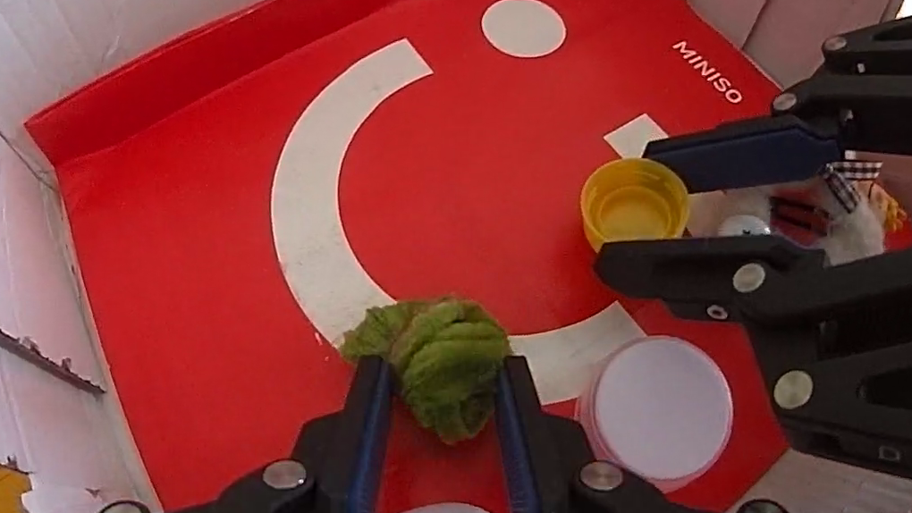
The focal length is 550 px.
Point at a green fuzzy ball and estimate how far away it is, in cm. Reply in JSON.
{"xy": [448, 347], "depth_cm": 11.5}
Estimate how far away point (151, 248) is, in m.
0.15
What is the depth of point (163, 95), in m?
0.16
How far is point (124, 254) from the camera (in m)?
0.15
